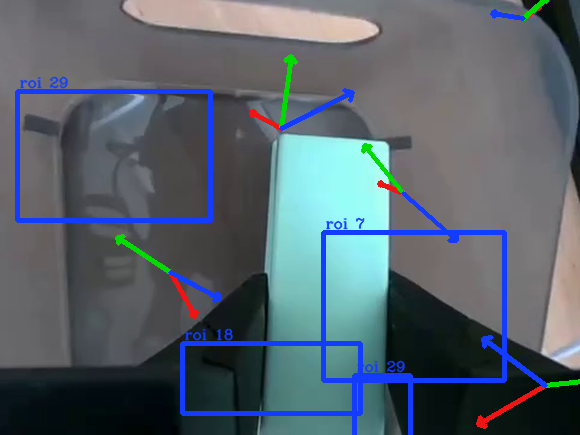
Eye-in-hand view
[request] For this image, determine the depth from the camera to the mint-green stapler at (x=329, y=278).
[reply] 9.4 cm
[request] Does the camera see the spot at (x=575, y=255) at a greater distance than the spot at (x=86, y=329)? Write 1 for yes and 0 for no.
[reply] 1
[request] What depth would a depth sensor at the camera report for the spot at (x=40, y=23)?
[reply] 13.4 cm
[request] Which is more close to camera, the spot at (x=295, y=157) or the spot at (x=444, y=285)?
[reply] The spot at (x=295, y=157)
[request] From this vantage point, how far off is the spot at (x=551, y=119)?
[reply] 19.3 cm
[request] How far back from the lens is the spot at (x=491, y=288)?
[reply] 19.9 cm
